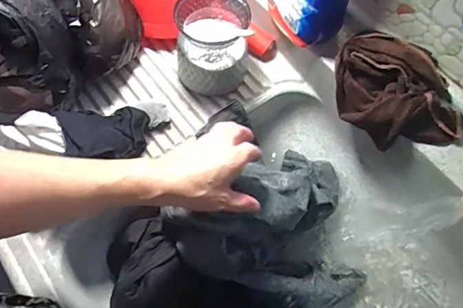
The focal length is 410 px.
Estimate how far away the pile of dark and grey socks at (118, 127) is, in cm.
53.1
